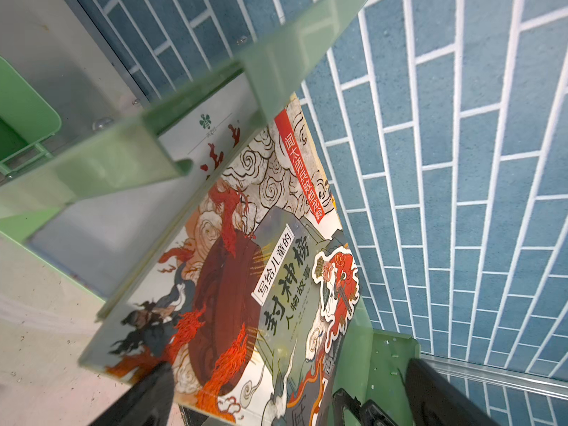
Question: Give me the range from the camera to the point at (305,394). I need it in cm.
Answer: The camera is 18.6 centimetres from the point at (305,394).

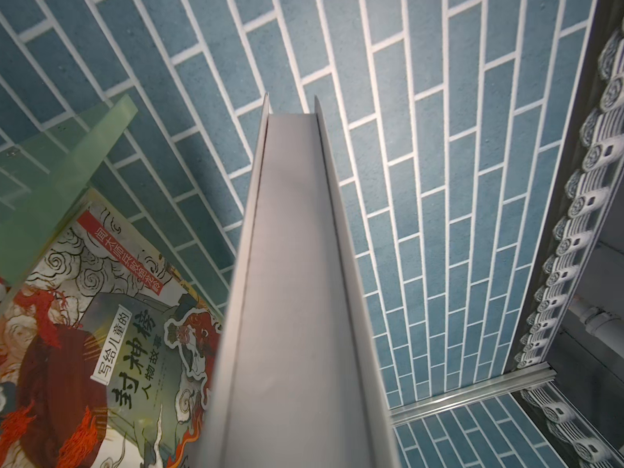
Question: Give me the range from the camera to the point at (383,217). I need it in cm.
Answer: The camera is 41.5 centimetres from the point at (383,217).

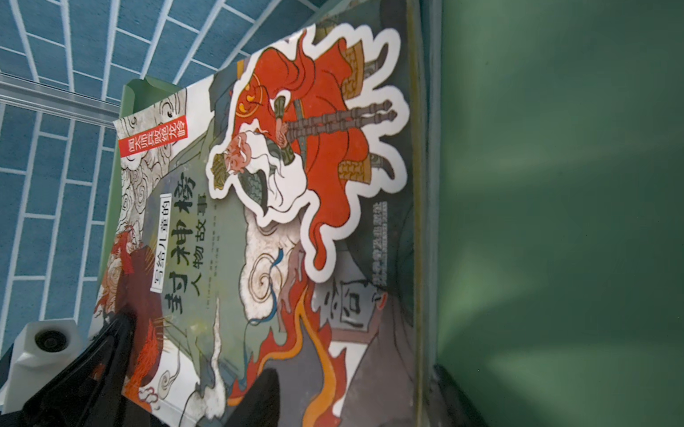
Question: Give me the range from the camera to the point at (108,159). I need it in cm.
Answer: The camera is 56.0 centimetres from the point at (108,159).

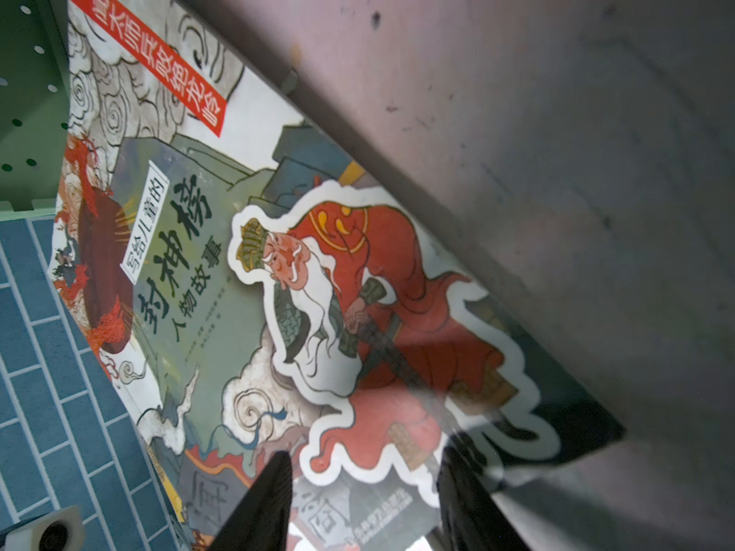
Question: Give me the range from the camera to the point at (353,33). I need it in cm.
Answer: The camera is 8.6 centimetres from the point at (353,33).

